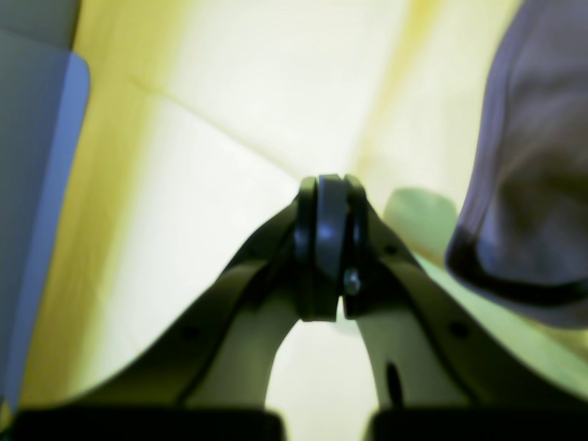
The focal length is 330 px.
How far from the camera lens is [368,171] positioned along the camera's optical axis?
188 millimetres

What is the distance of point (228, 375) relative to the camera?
65 millimetres

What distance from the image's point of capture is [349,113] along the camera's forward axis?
196 mm

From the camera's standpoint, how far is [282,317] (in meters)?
0.097

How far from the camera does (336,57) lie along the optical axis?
20.2 centimetres

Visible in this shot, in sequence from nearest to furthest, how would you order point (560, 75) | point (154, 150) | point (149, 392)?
point (149, 392)
point (560, 75)
point (154, 150)

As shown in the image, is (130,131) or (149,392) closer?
(149,392)

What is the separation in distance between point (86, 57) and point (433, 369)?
53.1cm

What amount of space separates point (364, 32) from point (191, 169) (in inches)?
7.16

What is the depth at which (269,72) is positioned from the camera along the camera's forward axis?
0.238m

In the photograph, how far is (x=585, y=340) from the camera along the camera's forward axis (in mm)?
130

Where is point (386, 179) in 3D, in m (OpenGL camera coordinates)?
(0.052, 0.023, -0.182)

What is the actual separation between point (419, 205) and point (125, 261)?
1.108ft

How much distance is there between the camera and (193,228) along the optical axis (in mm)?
300

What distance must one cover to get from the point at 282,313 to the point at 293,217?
29 mm

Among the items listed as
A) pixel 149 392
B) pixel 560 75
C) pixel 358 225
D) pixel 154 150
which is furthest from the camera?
pixel 154 150

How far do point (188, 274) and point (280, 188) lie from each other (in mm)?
132

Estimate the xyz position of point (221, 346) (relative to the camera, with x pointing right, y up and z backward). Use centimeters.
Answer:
(-1.3, -2.3, -6.1)

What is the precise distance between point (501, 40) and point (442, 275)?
0.116 meters

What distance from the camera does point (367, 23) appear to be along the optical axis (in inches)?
7.35

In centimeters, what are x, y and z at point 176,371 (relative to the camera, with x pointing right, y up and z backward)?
(-1.9, -2.5, -5.6)

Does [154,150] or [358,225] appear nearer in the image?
[358,225]

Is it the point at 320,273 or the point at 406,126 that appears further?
the point at 406,126
